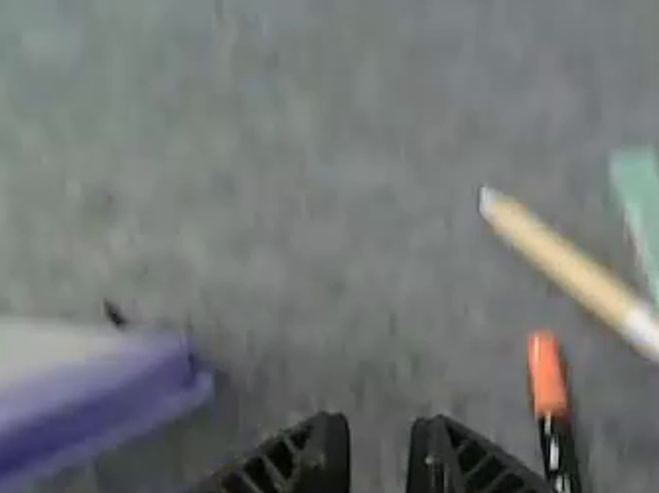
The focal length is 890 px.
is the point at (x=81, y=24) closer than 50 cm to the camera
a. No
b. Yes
b

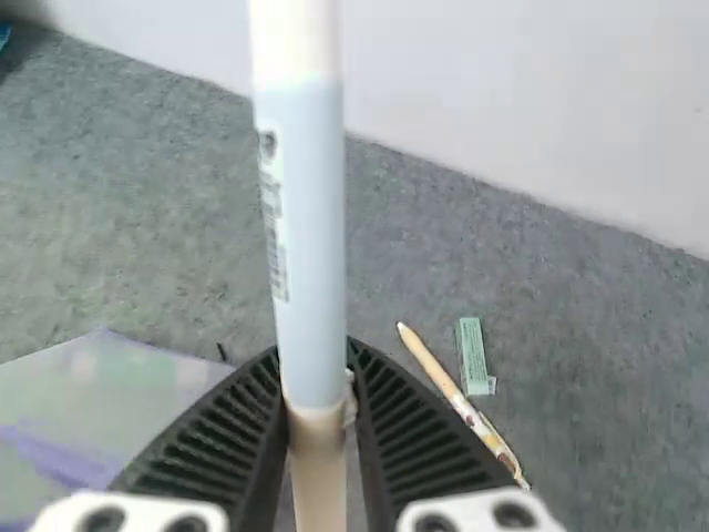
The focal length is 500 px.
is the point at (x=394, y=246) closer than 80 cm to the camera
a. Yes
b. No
a

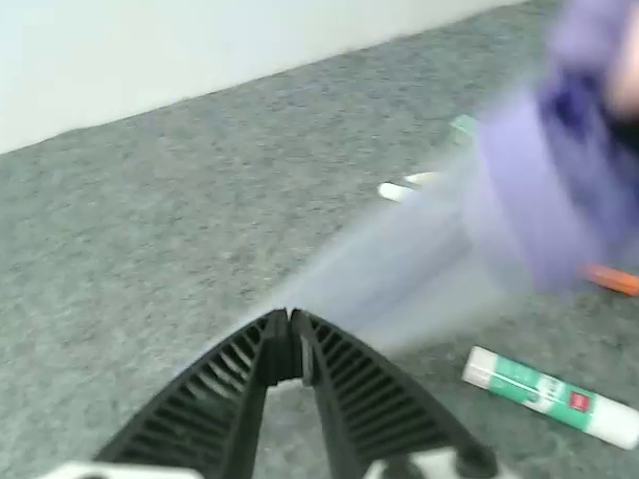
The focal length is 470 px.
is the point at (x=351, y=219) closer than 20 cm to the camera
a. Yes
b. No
b

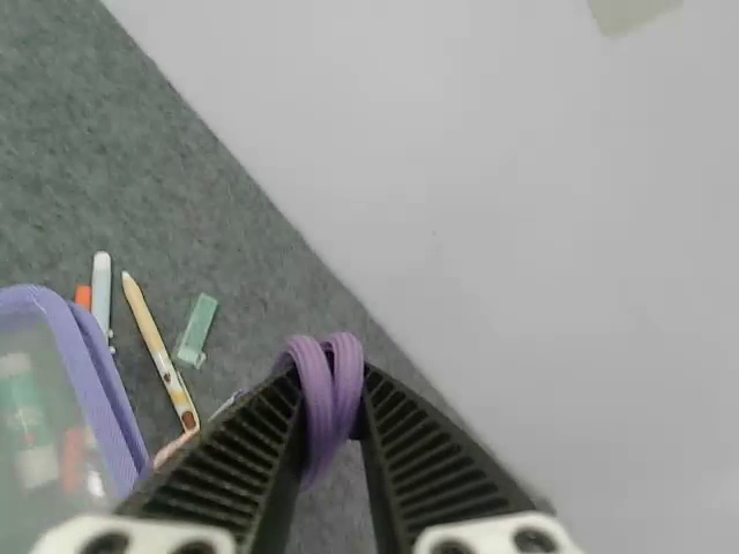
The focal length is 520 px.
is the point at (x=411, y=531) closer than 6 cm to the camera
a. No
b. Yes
a

